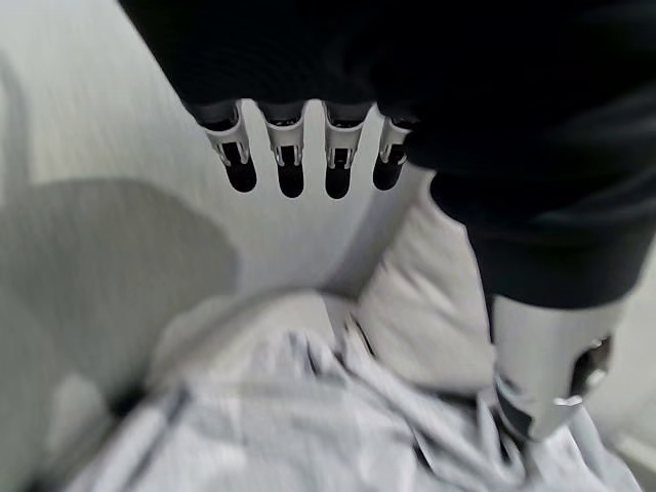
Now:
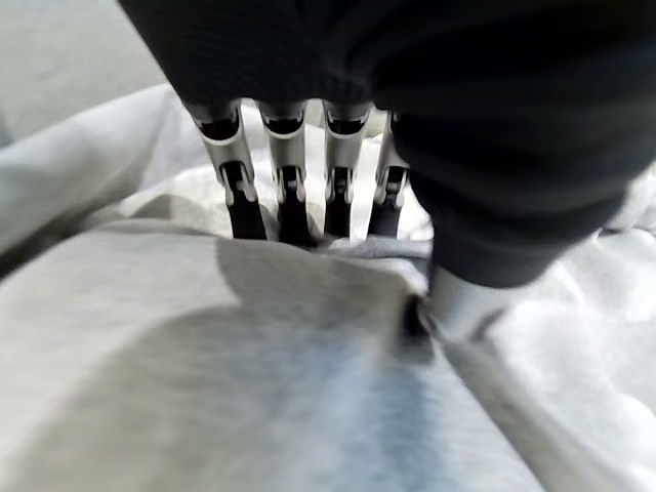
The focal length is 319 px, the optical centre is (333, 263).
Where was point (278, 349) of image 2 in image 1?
out of view
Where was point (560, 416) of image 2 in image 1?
out of view
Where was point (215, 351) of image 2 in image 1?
out of view
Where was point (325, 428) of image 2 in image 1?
out of view
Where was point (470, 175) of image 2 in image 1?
on the gripper
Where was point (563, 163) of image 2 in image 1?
on the gripper
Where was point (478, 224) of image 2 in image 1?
on the gripper
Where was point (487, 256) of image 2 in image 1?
on the gripper
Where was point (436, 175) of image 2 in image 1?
on the gripper
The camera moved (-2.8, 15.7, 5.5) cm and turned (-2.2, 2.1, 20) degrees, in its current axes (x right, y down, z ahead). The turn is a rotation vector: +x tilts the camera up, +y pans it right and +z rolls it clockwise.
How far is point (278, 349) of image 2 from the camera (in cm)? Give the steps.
Match in image 1: out of view, so can't triangulate
Depth by eye ~ 6.6 cm
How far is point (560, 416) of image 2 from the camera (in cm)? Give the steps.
Match in image 1: out of view, so can't triangulate
Depth by eye ~ 6.8 cm
